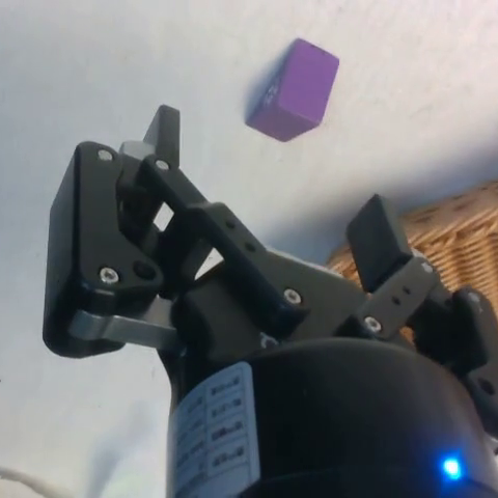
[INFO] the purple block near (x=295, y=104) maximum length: 5.7 centimeters
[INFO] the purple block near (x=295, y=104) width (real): 3.3 centimeters
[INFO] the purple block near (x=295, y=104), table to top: 2.8 centimeters
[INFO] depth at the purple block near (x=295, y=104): 35.5 centimeters
